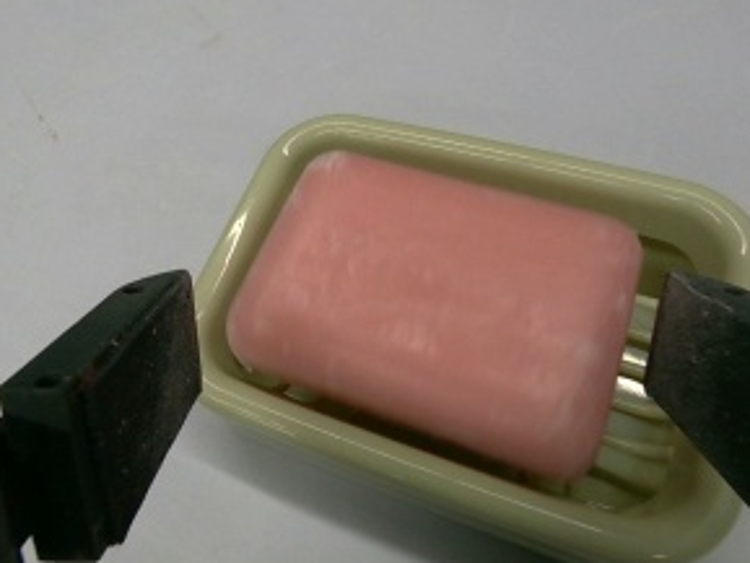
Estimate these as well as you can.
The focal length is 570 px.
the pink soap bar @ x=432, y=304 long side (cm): 7.6
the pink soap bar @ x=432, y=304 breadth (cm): 5.2
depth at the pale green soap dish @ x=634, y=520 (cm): 10.2
